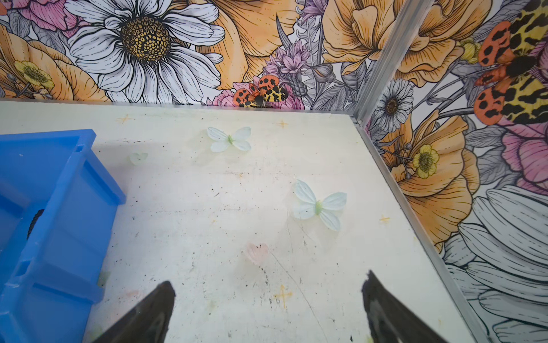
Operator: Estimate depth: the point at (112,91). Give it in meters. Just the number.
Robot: 0.493
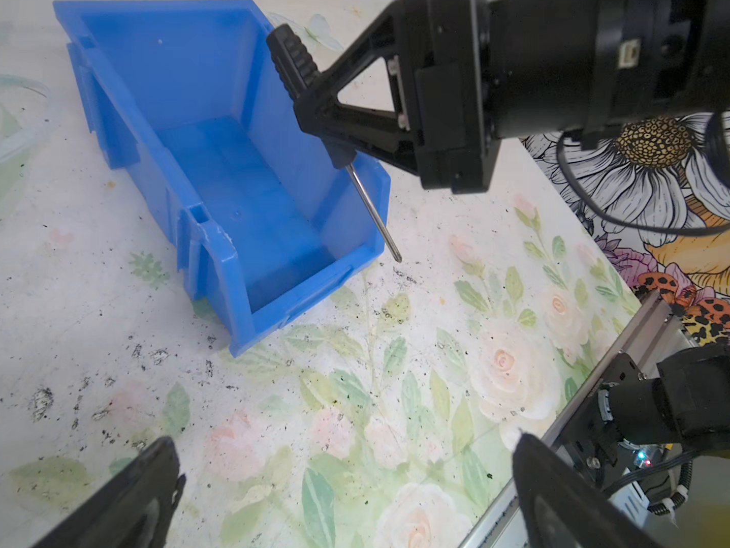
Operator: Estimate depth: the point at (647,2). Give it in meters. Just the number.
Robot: 0.105
